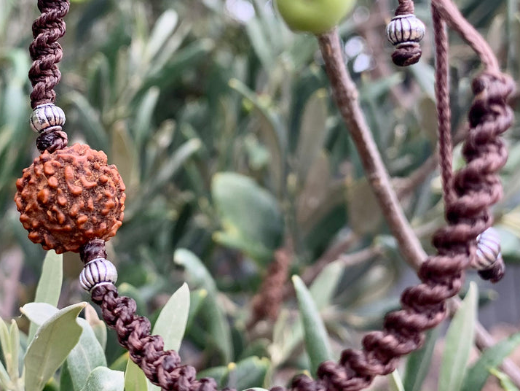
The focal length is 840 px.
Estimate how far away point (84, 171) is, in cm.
12.9
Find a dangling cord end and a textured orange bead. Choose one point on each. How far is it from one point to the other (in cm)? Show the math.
Dangling cord end: at (406, 13), depth ≈ 12.6 cm
Textured orange bead: at (70, 198), depth ≈ 12.7 cm
Gap in the image plane ≈ 5.8 cm
Depth gap = 12.7 − 12.6 = 0.1 cm
Distance = √(gap in the image plane² + depth gap²) = √(5.8² + 0.1²) = 5.8 cm
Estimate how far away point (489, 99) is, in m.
0.108
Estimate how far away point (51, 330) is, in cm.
12.7
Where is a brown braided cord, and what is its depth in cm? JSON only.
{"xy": [457, 192], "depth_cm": 11.0}
